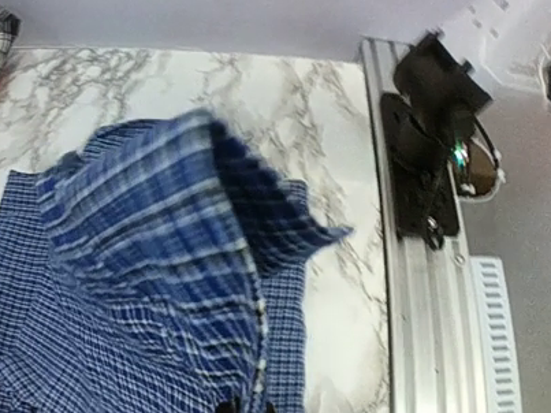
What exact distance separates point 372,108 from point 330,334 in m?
0.283

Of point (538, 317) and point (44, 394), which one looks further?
point (538, 317)

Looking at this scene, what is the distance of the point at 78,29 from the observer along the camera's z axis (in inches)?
23.26

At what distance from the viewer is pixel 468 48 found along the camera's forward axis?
0.358 meters

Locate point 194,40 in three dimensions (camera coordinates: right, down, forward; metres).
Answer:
(-0.113, -0.236, 0.620)

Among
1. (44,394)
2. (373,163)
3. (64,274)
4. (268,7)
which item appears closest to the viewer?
(44,394)

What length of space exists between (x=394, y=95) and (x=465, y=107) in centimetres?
17.9

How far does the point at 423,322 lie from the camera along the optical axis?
1.310 ft

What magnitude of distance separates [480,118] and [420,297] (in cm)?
27.2

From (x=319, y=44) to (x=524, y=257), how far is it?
0.399m

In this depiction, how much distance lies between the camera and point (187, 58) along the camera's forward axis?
1.844 feet

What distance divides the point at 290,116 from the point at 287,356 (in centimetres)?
27.3

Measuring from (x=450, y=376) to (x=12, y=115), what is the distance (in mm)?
553

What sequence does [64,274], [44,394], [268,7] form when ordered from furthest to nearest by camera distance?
[268,7] → [64,274] → [44,394]

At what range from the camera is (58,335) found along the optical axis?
1.082 ft

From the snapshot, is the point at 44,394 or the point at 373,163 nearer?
the point at 44,394

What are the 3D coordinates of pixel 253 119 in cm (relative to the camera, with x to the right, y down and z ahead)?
(-2.4, -9.7, 51.1)

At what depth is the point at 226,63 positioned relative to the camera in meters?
0.561

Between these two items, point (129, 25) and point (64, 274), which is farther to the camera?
point (129, 25)

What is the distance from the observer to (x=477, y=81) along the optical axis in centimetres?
36.3

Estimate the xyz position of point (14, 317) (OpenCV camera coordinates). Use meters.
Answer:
(-0.221, 0.098, 0.344)

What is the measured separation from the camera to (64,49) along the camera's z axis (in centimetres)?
56.1

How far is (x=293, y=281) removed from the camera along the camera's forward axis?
1.288 ft
